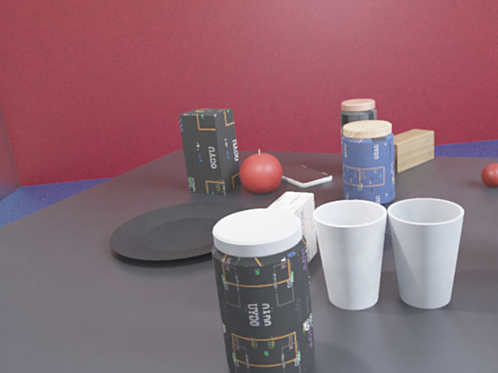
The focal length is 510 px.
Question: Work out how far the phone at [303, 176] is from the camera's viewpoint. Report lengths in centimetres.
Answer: about 104.8 cm

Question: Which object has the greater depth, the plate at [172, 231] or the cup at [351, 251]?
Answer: the plate

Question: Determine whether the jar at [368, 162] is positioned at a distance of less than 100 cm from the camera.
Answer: yes

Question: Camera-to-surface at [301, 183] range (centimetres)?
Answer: about 100.2 cm

